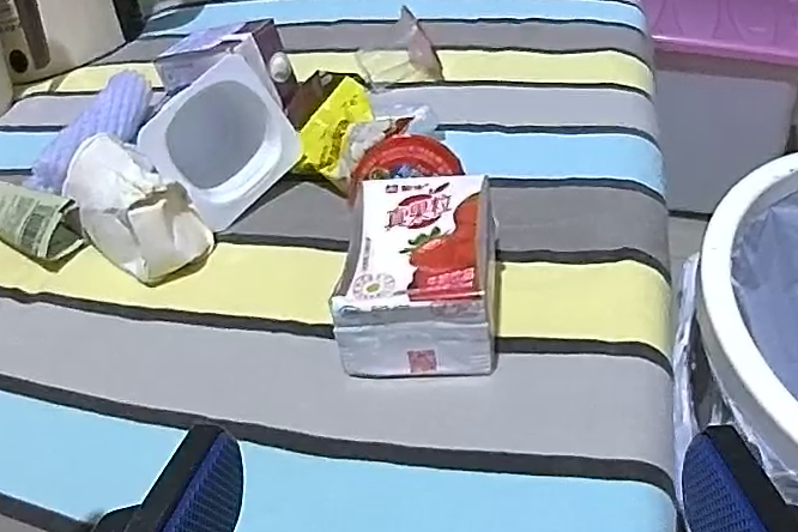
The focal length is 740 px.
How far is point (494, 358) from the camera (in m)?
0.249
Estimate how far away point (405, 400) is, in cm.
24.1
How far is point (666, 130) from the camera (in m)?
1.048
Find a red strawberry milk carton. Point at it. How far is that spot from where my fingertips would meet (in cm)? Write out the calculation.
Where the fingertips would meet: pixel (463, 453), depth ≈ 12.9 cm
Red strawberry milk carton: pixel (412, 307), depth ≈ 23.2 cm
Ahead = object depth - fingertip depth = 23.2 - 12.9 = 10.3 cm
Right of the fingertips ≈ -1.5 cm
Down from the fingertips ≈ -1.9 cm
Distance = √(ahead² + right² + down²) = √(10.3² + (-1.5)² + (-1.9)²) = 10.6 cm
